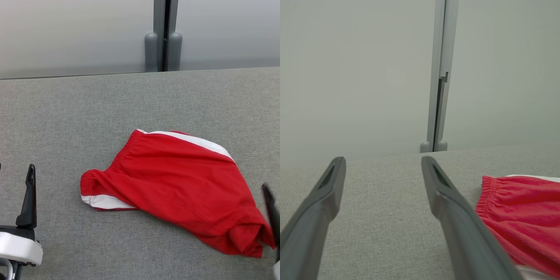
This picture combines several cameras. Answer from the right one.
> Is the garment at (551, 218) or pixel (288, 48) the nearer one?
the garment at (551, 218)
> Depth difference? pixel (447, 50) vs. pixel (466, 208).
59.8 cm
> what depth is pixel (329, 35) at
55.4 cm
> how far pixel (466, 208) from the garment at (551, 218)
22.0 cm
